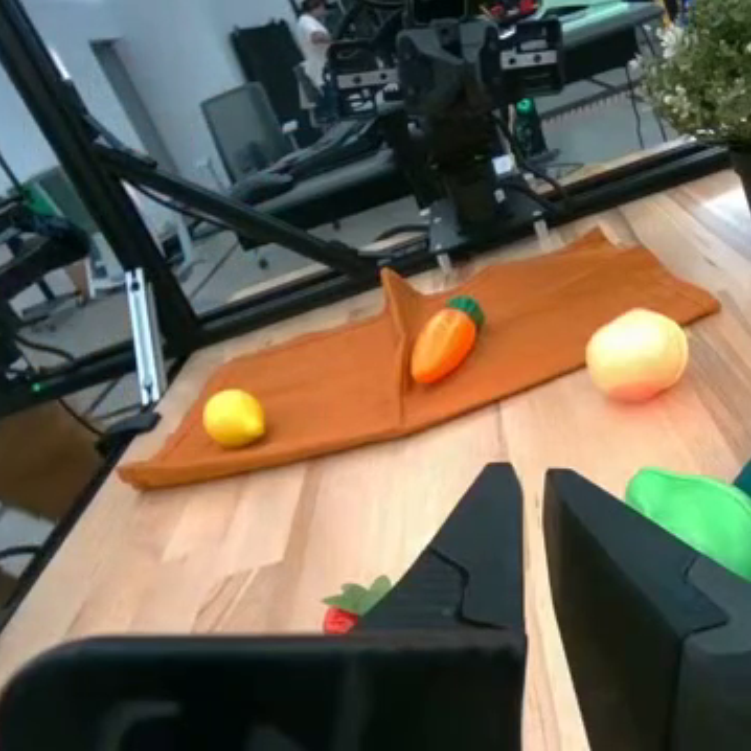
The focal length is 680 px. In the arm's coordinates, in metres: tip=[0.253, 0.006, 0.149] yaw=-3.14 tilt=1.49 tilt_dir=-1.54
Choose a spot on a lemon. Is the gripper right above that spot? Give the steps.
Lemon: pixel (233, 413)
Going straight down, the gripper lands: below the image
Error right in the image ≈ -0.221 m
Error up in the image ≈ 0.350 m
Image right, in the arm's axes = (cos(yaw), sin(yaw)) = (cos(-3.14), sin(-3.14)) = (-1.000, -0.002)
Image up, in the arm's axes = (-sin(yaw), cos(yaw)) = (0.002, -1.000)
Move = error right · image right + error up · image up = -0.221 · (-1.000, -0.002) + 0.350 · (0.002, -1.000) = (0.222, -0.350) m
Goal = tip + move = (0.253, 0.006) + (0.222, -0.350) = (0.475, -0.344) m
Length of the move = √(0.222² + (-0.350)²) = 0.414 m
Lined up (within 0.02 m)? 0.414 ≥ 0.02, so no
